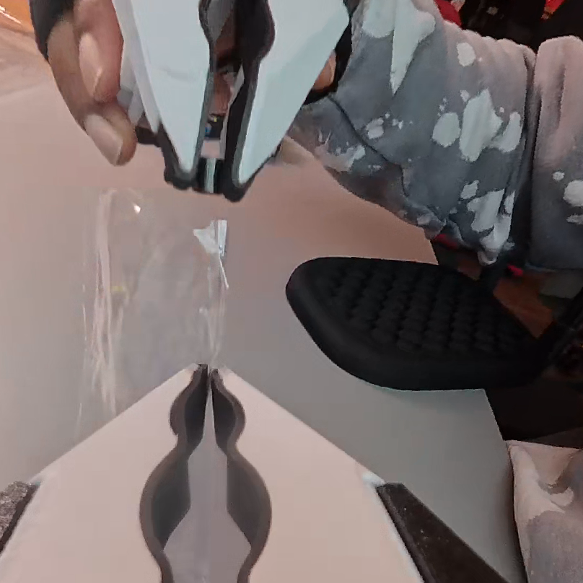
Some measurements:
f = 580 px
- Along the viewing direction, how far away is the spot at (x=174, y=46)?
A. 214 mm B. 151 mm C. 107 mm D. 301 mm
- B.
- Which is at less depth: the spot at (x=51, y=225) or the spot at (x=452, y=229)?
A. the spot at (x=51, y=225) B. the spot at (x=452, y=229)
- A.
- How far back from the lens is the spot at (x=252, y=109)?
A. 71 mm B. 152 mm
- B.
